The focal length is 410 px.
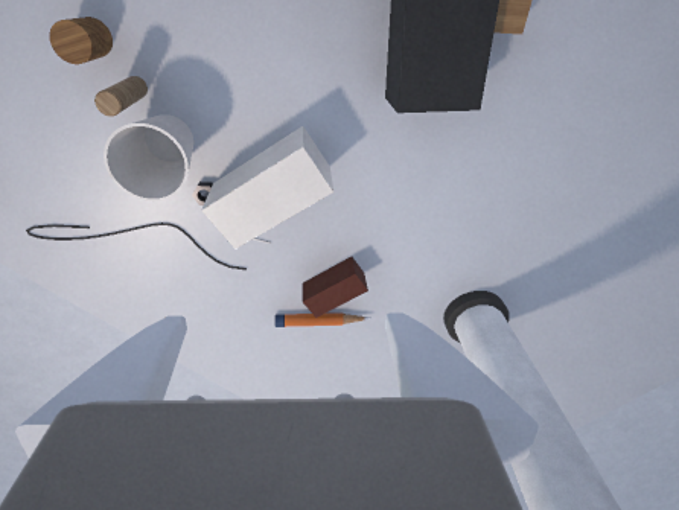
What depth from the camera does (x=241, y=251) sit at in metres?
0.545

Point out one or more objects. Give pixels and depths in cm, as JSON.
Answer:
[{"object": "cup", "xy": [149, 157], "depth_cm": 44.9}, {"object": "cylinder", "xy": [121, 96], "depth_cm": 35.7}, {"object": "box", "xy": [443, 12], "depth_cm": 34.8}, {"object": "nut", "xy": [201, 188], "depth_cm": 47.4}, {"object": "block", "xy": [268, 189], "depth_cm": 41.9}]

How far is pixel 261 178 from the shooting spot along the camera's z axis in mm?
411

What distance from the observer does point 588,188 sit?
1.755ft

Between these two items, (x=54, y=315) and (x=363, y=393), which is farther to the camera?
(x=54, y=315)

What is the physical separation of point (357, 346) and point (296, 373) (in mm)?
113

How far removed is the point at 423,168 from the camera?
0.500 m

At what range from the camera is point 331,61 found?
16.62 inches

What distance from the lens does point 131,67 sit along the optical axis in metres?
0.406

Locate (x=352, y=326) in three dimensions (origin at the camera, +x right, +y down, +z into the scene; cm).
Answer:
(1.7, 10.7, 63.5)

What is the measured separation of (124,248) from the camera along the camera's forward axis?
52.7 cm

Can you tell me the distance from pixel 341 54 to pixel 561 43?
0.230 m

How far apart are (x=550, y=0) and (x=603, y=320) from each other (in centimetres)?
47.2

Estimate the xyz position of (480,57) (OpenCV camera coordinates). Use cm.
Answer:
(12.6, -18.0, 37.1)

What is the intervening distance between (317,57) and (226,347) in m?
0.444

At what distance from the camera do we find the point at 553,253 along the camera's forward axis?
58.8cm

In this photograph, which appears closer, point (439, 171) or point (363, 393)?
point (439, 171)
